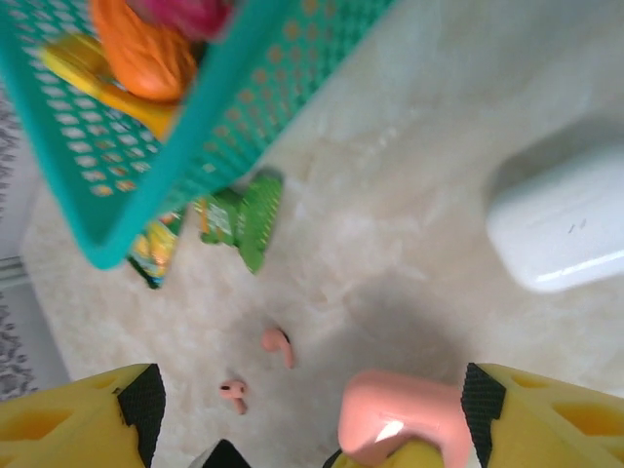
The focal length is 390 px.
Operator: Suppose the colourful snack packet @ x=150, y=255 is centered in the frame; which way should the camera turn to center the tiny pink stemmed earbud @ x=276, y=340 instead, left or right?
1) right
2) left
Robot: 1
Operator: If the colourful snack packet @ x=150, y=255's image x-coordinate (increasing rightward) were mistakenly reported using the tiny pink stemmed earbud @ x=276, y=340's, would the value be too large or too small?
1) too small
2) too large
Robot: 2
